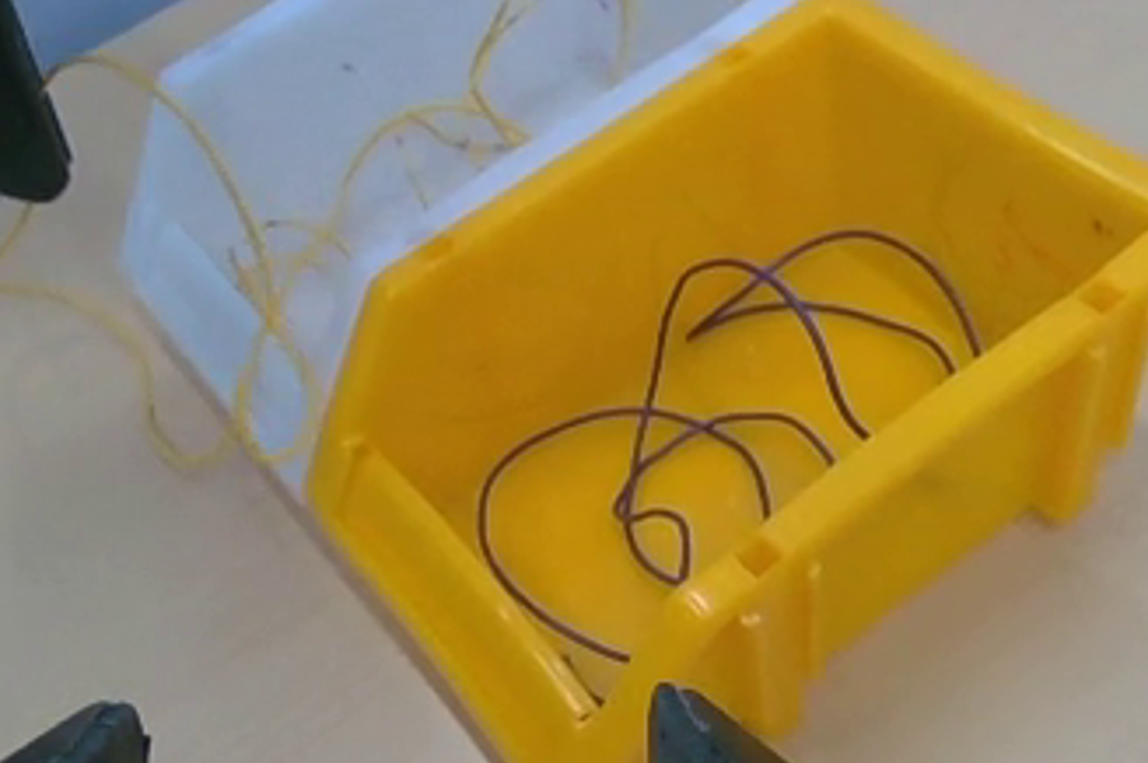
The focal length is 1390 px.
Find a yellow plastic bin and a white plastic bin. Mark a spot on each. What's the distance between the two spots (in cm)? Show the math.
Yellow plastic bin: at (827, 127), depth: about 35.9 cm
White plastic bin: at (288, 92), depth: about 40.5 cm
Gap across the image: about 14.7 cm
Depth gap = 40.5 - 35.9 = 4.6 cm
Distance = sqrt(gap across the image^2 + depth gap^2) = sqrt(14.7^2 + 4.6^2) = 15.4 cm
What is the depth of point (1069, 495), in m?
0.320
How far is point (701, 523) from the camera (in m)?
0.353
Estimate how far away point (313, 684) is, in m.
0.359
